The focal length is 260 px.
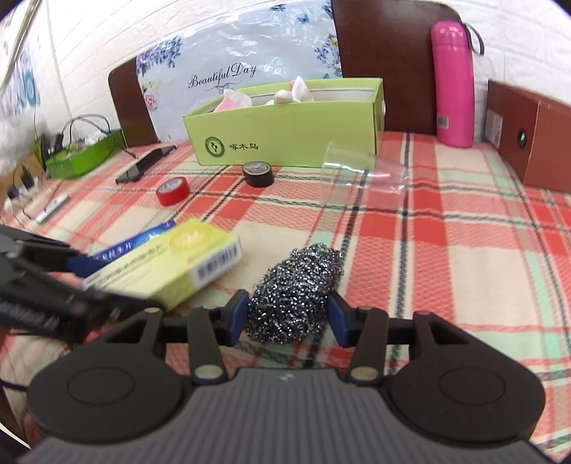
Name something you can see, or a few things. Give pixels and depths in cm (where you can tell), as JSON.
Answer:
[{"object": "open green box", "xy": [286, 125], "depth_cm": 30.9}, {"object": "clear plastic cup", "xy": [360, 168]}]

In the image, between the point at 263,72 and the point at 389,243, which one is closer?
the point at 389,243

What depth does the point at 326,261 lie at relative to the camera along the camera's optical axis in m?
0.149

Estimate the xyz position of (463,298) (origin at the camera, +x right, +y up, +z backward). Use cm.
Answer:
(13.0, -4.9, -15.9)

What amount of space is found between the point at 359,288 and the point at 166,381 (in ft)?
0.525

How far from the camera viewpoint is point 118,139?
664mm

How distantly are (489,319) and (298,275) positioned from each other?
142 mm

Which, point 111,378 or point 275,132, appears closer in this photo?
point 111,378

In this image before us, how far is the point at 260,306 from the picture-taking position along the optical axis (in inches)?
5.06

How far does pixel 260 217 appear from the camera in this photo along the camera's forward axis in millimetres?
275

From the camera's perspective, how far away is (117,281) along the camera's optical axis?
15.8 cm

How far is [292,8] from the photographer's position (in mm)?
333

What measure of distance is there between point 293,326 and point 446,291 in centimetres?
12.5

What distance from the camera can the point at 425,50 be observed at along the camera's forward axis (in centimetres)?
30.5

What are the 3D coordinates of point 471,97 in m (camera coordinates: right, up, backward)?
(0.272, 0.196, -0.281)

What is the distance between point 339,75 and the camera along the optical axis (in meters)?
0.387

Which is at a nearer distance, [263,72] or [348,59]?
[348,59]

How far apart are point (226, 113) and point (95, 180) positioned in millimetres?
422
